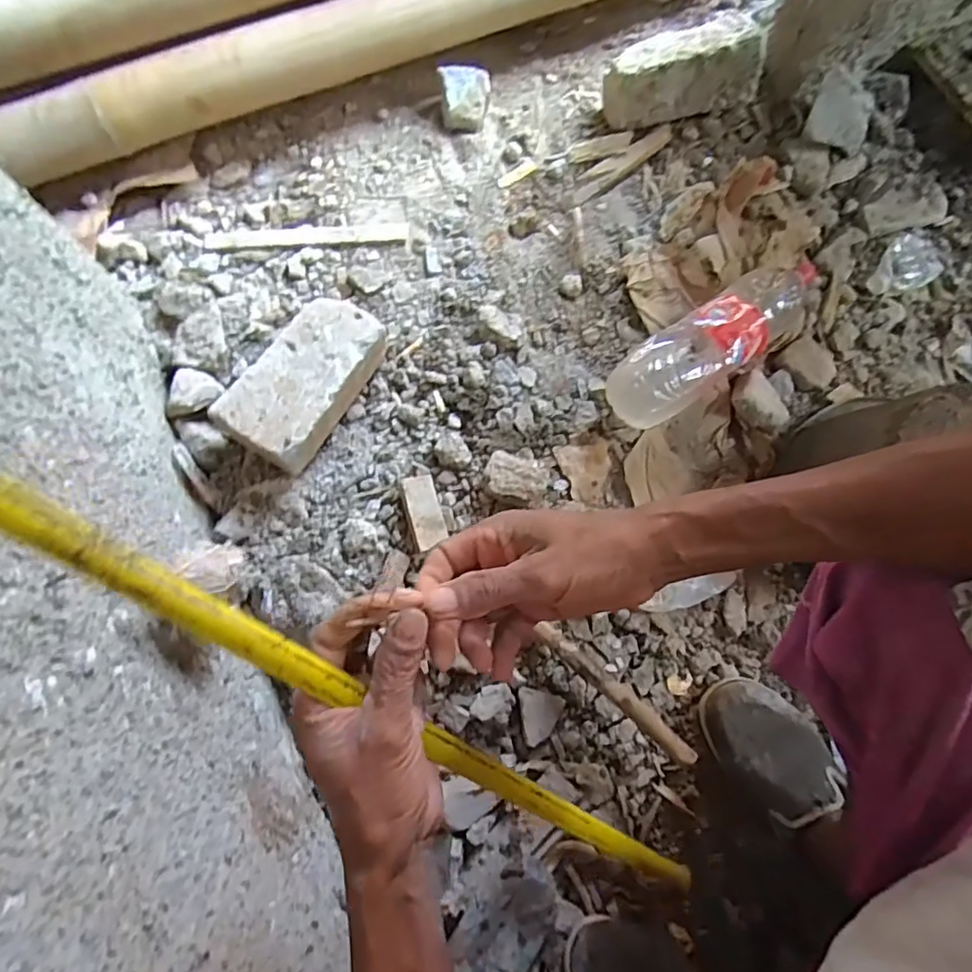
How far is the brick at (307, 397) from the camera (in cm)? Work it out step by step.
Endpoints: (354, 304), (250, 449)
Actual size ≈ 21.3 cm
Size in the image = √((354 - 250)² + (449 - 304)²) = 178 px
Focal length ≈ 580 px
Depth = focal length · actual size / size in the image = 580 · 21.3 / 178 = 69.4 cm
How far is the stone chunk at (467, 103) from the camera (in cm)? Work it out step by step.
Endpoints: (463, 65), (463, 133)
Actual size ≈ 9.7 cm
Size in the image = 133 - 65 = 68 px
Depth = focal length · actual size / size in the image = 580 · 9.7 / 68 = 82.7 cm
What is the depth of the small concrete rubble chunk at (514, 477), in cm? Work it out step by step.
Endpoints: (485, 477), (551, 477)
Actual size ≈ 7.8 cm
Size in the image = 551 - 485 = 66 px
Depth = focal length · actual size / size in the image = 580 · 7.8 / 66 = 68.5 cm
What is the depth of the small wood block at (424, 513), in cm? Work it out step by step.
Endpoints: (411, 476), (431, 548)
Actual size ≈ 8.8 cm
Size in the image = √((431 - 411)² + (548 - 476)²) = 75 px
Depth = focal length · actual size / size in the image = 580 · 8.8 / 75 = 68.1 cm
